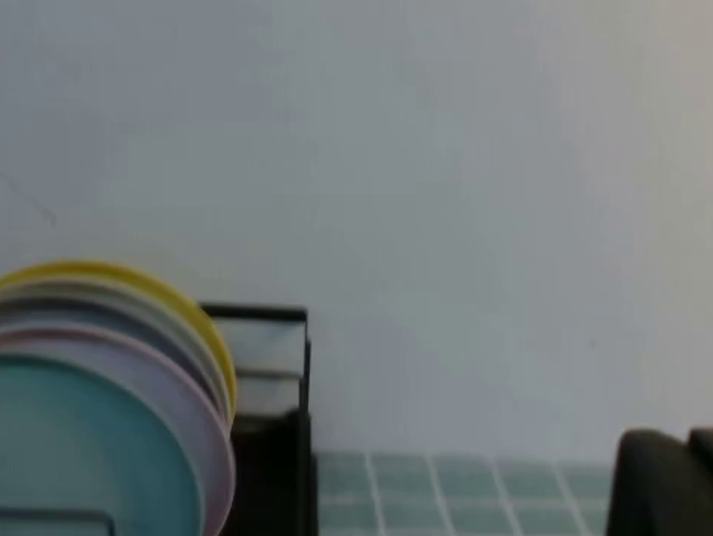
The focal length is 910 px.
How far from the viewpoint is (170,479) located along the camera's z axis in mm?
500

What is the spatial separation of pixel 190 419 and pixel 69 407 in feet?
0.211

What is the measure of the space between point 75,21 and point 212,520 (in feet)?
1.054

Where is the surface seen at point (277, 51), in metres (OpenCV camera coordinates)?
(-0.052, -0.143, 0.595)

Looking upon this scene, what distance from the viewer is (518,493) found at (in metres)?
0.699

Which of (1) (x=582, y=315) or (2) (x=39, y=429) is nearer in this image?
(2) (x=39, y=429)

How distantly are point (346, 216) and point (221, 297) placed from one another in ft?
0.361

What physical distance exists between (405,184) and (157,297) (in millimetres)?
196

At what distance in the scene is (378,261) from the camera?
0.665 m

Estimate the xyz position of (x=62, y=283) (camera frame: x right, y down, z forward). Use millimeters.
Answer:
(-171, 9, 524)

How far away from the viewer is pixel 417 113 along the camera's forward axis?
62.1 cm

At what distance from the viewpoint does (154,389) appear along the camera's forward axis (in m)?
0.488

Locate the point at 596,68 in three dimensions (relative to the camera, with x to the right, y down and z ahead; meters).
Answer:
(0.160, -0.134, 0.618)

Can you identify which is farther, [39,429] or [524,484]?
[524,484]

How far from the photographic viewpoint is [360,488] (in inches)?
26.98

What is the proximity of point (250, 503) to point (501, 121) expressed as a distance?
0.314 metres

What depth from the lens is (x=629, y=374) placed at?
2.364 ft

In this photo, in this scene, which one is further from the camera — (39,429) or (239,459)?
(239,459)

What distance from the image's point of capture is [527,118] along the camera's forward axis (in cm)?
62.9

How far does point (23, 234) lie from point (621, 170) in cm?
42.3

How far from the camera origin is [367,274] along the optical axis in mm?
669
